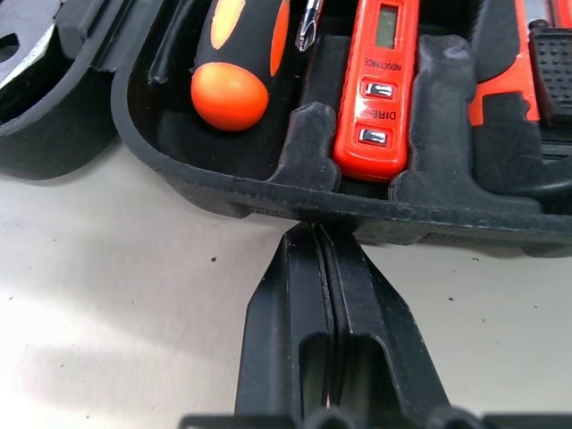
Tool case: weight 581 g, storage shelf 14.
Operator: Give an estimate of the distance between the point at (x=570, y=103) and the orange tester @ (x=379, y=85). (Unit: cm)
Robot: 4.8
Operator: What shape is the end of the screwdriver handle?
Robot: The end of the handle is rounded, like a dome.
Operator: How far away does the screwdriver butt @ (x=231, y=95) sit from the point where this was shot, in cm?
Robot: 9.3
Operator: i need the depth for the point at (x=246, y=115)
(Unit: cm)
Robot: 9.7
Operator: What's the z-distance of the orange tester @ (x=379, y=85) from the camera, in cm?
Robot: 9.2
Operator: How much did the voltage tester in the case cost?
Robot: The photo doesn't show what the tester cost, so I can't tell.
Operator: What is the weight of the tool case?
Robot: 581 g
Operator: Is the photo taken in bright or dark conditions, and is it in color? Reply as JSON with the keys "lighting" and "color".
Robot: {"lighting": "bright", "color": true}
